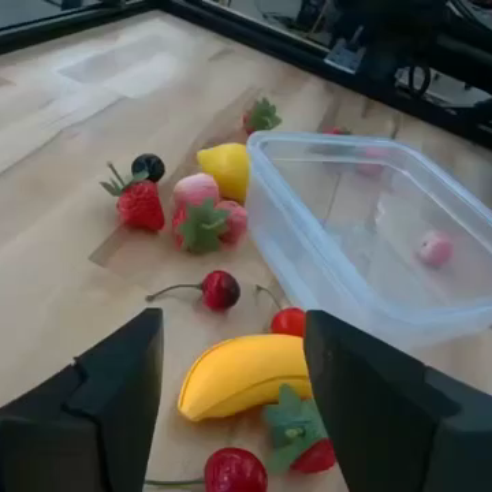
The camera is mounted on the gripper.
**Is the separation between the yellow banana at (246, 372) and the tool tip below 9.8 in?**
yes

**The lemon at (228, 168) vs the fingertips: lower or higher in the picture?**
higher

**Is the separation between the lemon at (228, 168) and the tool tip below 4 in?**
no

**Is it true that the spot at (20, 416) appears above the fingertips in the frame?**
no

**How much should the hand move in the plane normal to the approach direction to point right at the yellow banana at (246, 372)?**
0.5 in right; 2.6 in down

